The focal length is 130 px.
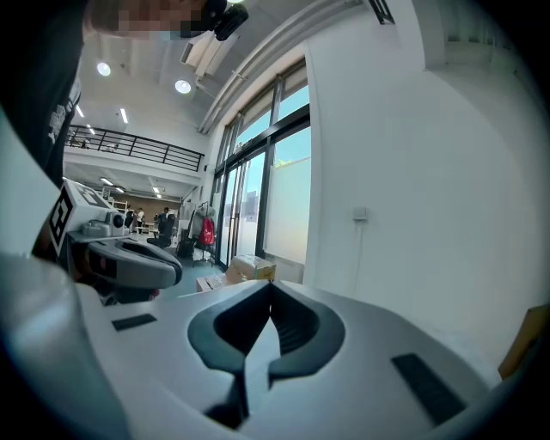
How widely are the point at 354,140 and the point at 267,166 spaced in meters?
1.439

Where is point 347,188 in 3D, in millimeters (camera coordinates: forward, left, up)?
(808, -519, 188)

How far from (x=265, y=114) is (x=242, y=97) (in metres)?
1.561

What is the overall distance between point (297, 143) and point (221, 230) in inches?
102.86

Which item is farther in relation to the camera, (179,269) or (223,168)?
(223,168)

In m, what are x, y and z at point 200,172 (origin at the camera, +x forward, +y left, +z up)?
(4.710, 2.914, 1.772)

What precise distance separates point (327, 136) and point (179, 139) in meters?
5.607

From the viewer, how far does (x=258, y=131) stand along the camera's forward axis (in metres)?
2.641

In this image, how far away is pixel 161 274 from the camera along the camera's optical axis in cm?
9.7

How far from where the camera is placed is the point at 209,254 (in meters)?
2.991

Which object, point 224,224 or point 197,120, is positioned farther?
point 197,120

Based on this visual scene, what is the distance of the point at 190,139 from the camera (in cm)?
427.3

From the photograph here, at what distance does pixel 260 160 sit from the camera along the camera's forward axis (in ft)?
7.540

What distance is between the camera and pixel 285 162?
5.965ft

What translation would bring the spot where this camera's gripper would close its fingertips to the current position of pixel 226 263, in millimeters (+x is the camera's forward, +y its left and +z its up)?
(2630, 1035, -1026)

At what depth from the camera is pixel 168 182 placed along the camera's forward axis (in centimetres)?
419.5

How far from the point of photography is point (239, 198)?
265.6 centimetres

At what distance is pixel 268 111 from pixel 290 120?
1.396 m

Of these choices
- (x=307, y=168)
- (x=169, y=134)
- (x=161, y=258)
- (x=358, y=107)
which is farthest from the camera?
(x=169, y=134)

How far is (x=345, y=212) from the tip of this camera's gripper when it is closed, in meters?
0.860

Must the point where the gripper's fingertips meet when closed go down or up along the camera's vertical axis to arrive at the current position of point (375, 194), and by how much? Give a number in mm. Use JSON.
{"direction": "up", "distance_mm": 183}

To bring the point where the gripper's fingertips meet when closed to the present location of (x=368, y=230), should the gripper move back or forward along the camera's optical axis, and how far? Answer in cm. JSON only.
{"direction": "forward", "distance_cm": 57.0}

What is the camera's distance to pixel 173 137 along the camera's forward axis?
379.8 cm

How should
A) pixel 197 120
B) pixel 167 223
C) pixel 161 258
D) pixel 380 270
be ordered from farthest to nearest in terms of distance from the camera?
pixel 197 120 > pixel 167 223 > pixel 380 270 > pixel 161 258

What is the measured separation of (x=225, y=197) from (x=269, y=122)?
2050 millimetres

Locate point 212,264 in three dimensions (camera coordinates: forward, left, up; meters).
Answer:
(3.062, 1.550, -1.258)
